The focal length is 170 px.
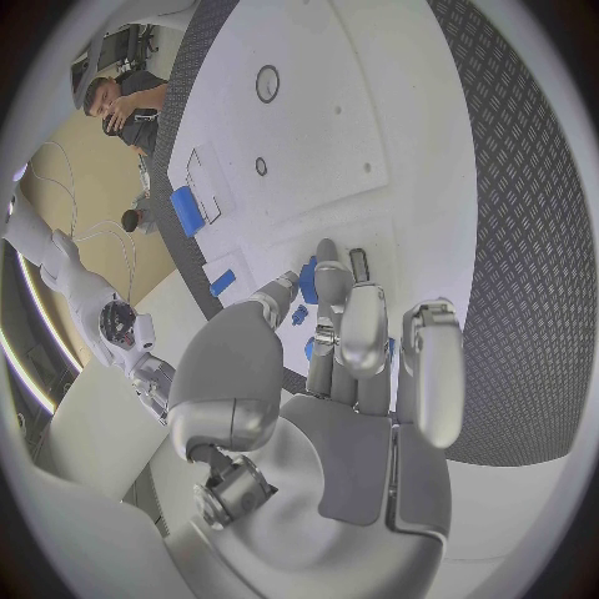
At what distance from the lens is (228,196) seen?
16.9cm

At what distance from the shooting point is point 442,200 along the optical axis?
0.069 meters

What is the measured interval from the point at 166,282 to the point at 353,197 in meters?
1.431

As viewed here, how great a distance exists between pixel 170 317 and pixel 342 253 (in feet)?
4.523

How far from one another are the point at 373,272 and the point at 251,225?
5.36 inches

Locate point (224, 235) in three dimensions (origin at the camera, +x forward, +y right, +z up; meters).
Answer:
(0.226, -0.115, 0.078)

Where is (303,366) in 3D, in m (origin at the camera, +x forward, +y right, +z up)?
(0.309, 0.003, -0.097)

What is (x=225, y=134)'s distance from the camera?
12.7cm

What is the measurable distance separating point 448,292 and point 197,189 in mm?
273

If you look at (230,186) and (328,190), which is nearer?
(328,190)

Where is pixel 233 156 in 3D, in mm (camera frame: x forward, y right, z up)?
(137, -68, 116)

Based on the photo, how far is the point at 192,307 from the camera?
1187mm

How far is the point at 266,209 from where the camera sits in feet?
0.475

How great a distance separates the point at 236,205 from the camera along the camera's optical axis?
174 millimetres

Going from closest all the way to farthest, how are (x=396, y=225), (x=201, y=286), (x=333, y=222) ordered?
1. (x=396, y=225)
2. (x=333, y=222)
3. (x=201, y=286)

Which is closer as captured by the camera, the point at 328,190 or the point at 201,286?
the point at 328,190

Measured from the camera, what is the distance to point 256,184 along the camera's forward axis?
138mm

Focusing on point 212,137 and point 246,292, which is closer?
point 212,137

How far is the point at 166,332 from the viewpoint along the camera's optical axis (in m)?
1.009

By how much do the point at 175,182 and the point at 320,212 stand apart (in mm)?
299

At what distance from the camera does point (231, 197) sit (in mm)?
171

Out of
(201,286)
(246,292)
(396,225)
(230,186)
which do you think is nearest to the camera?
(396,225)

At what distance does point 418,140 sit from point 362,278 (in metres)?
0.084
